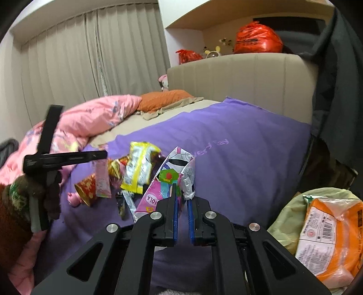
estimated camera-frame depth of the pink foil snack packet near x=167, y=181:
5.5 inches
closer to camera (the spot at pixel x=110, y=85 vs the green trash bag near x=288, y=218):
the green trash bag near x=288, y=218
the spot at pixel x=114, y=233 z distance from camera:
2.3 inches
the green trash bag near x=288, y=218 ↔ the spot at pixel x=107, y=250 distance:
9.1 inches
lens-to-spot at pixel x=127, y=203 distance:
9.9 inches
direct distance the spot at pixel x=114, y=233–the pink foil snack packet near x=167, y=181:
3.3 inches
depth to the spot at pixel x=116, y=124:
32.7 inches
